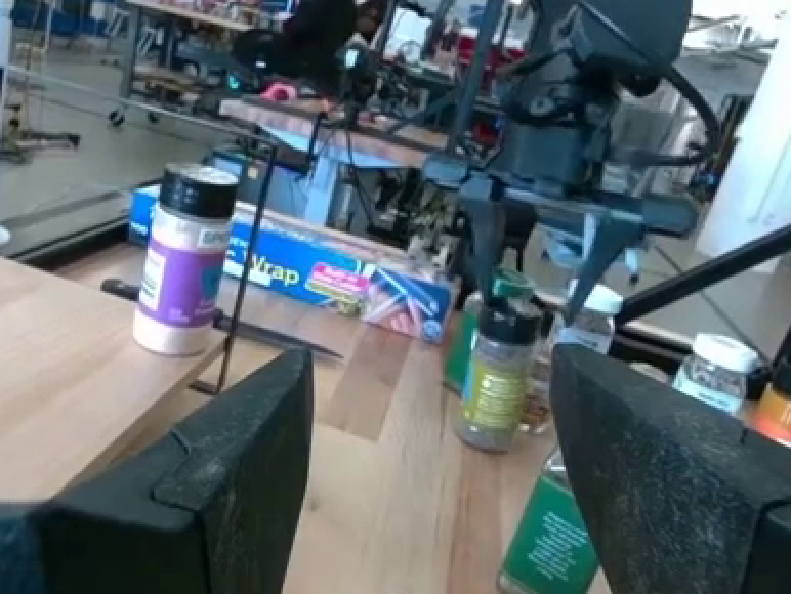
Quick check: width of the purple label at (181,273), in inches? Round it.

Roughly 2 in.

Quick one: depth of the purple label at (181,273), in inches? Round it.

The camera is 15 in from the purple label at (181,273).

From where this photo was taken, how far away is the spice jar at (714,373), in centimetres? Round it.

The camera is 50 cm from the spice jar at (714,373).

